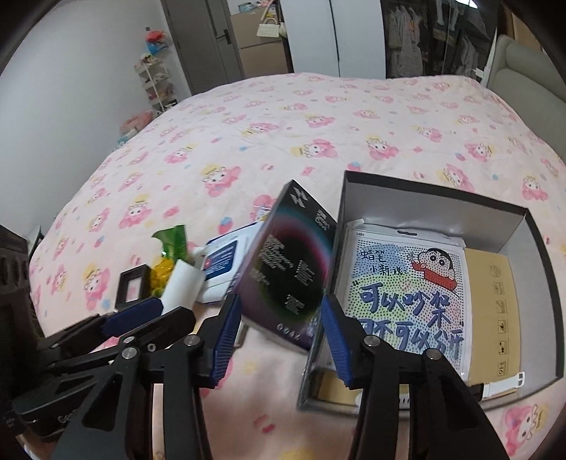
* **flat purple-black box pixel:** (286,272)
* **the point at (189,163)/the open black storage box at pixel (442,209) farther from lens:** the point at (189,163)
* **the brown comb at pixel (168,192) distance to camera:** not in view
